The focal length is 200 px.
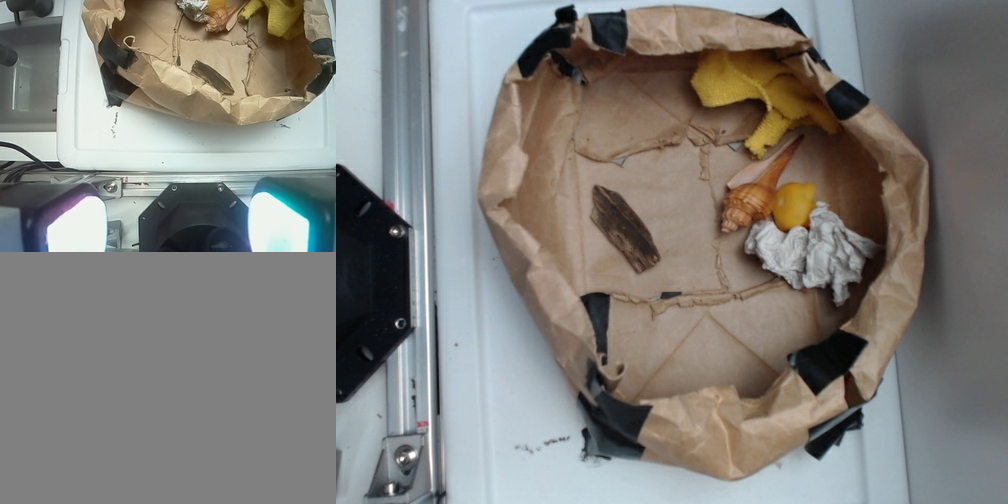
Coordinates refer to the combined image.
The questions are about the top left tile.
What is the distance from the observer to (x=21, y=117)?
32.6 centimetres

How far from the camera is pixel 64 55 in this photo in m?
0.295

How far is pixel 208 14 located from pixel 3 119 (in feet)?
1.203

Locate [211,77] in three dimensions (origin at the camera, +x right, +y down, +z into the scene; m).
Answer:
(0.059, -0.067, 0.278)

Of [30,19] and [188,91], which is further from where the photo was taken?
[30,19]

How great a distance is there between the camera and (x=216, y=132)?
0.285m

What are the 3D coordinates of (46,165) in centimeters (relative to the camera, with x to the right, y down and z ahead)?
(-18.1, 5.9, 29.7)

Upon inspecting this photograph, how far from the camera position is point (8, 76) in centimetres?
32.9

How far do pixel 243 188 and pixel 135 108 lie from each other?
189 mm

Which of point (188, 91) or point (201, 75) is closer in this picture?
point (188, 91)

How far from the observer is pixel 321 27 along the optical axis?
6.97 inches

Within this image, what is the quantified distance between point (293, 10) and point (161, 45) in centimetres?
17.5

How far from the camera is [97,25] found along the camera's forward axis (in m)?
0.189

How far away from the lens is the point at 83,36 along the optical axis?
29.7cm

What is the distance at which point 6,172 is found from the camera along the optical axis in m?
0.299

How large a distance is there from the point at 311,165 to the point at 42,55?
0.454 m
